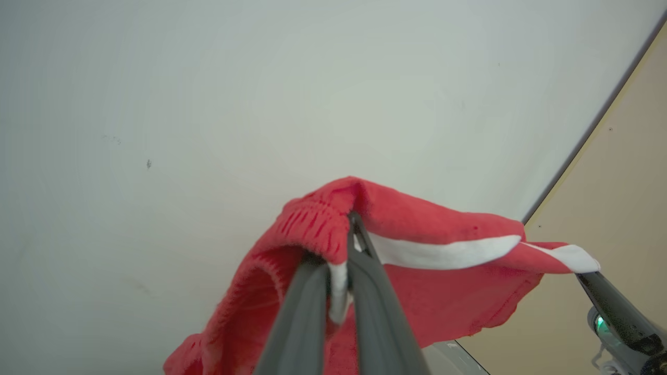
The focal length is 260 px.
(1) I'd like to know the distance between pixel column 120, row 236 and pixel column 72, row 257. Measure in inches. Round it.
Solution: About 2 inches.
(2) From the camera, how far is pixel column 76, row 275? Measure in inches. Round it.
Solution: I'd estimate 10 inches.
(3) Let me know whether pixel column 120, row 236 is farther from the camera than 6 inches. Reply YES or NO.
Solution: YES.
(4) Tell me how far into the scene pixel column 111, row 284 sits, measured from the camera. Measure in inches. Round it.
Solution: It's about 11 inches away.
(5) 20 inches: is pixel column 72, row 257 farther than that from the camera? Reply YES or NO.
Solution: NO.
